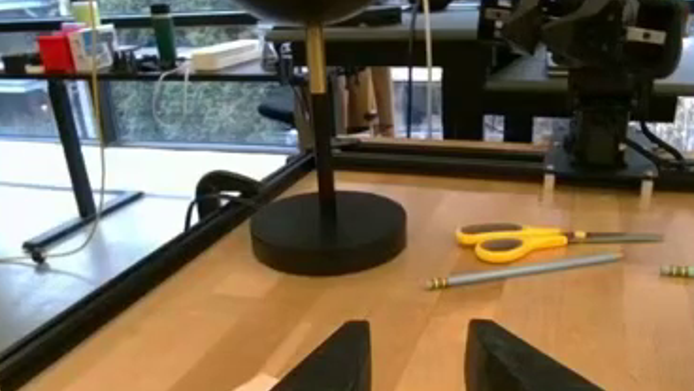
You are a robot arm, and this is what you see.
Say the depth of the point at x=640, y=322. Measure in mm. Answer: 450mm
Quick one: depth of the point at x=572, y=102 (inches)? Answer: 28.3in
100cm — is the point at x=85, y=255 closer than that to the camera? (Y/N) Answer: N
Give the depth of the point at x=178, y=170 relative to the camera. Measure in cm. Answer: 362.9cm
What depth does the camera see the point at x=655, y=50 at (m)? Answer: 0.531m
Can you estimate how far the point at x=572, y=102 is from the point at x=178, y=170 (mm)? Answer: 3168mm
